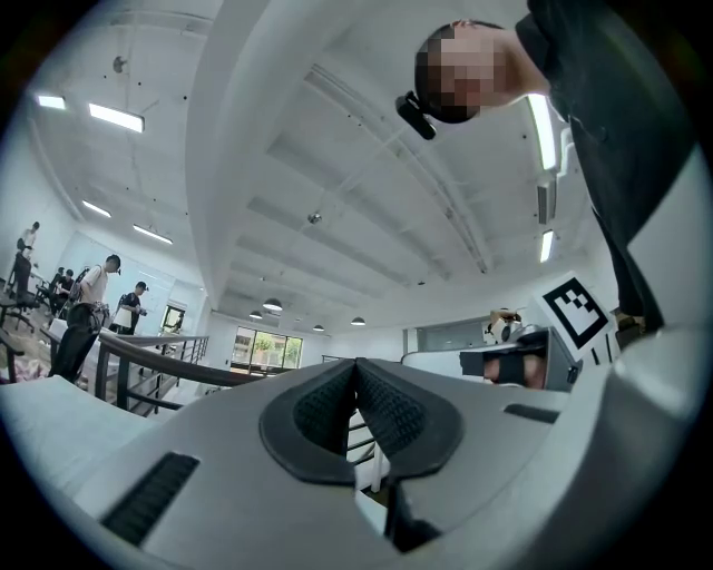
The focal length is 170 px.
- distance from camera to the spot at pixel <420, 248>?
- I'd estimate 4.029 m.
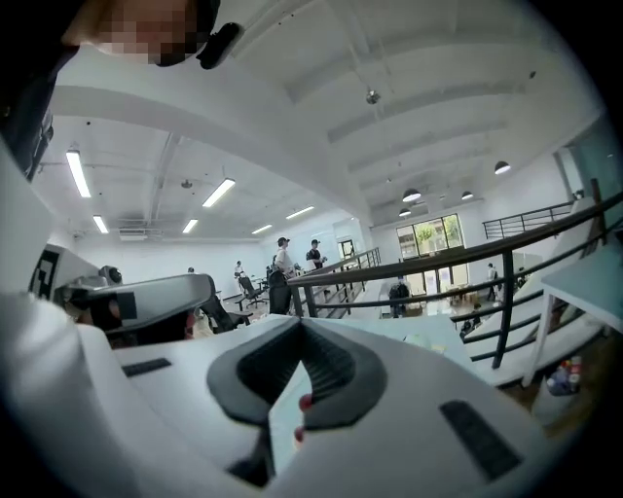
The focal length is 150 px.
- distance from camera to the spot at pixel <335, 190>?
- I'd estimate 2.573 m.
